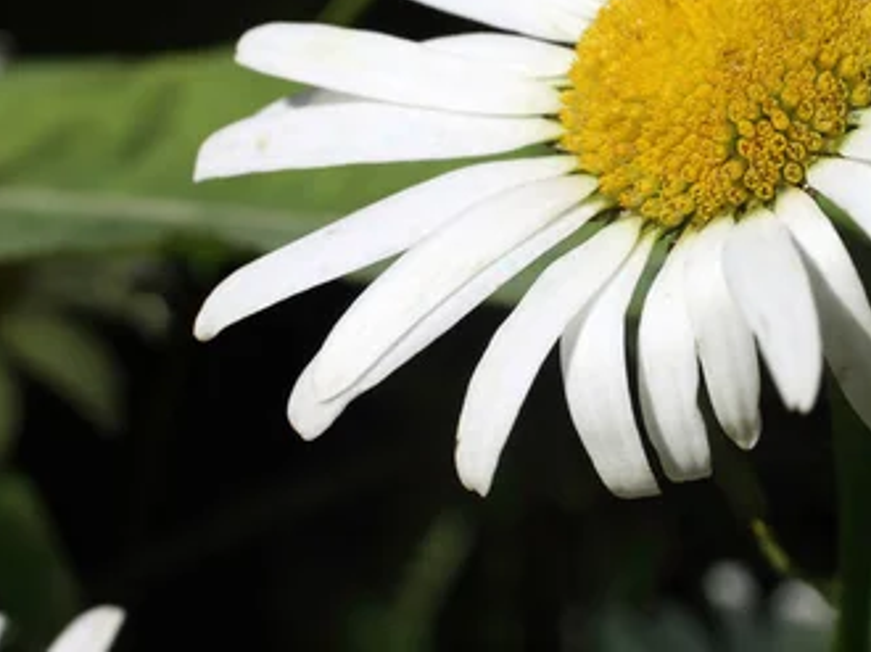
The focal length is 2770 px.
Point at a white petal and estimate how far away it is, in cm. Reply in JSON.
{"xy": [365, 238], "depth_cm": 12.1}
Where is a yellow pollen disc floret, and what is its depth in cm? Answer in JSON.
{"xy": [727, 75], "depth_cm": 12.4}
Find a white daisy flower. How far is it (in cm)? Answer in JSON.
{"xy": [698, 120], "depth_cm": 12.3}
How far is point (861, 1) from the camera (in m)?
0.126
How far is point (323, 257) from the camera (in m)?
0.121
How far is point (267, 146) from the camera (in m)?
0.128
